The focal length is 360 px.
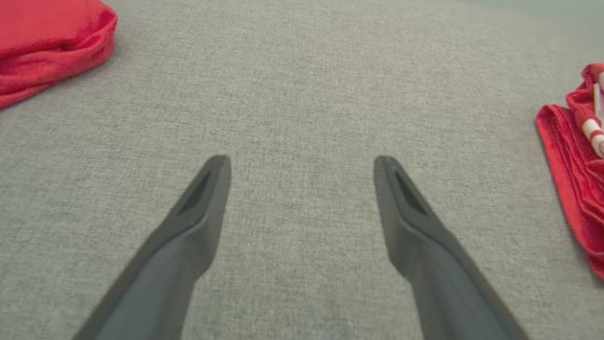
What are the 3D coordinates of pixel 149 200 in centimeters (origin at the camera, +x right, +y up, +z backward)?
(-7.2, -1.4, -16.7)

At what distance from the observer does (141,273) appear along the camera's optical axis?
6.7 cm

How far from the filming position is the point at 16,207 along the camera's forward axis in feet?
0.515

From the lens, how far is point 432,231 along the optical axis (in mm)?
82

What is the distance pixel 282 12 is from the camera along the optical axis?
30.5cm

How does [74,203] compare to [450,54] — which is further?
[450,54]

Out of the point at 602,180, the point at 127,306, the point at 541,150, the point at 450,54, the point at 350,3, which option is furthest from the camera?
the point at 350,3

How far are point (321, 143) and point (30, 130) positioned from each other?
0.517 feet

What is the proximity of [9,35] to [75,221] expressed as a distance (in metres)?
0.125

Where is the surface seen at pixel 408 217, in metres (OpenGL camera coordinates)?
(0.025, -0.011, -0.086)

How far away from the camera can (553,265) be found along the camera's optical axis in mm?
171

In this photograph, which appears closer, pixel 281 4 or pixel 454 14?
pixel 281 4

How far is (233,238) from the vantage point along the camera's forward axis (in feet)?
0.530

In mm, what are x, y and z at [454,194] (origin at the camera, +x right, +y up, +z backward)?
(79, -12, -190)

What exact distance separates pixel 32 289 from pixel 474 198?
20.6 centimetres

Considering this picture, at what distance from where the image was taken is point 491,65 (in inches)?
11.01

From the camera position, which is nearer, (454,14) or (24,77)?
(24,77)

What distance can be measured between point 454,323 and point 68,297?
141 mm

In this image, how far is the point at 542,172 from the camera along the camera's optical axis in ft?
0.674

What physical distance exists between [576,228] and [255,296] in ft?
0.528

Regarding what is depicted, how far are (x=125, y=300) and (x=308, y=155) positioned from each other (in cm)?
14.0

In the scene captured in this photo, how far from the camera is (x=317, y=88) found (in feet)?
0.763

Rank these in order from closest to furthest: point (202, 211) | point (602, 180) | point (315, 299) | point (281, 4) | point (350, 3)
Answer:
point (202, 211), point (315, 299), point (602, 180), point (281, 4), point (350, 3)
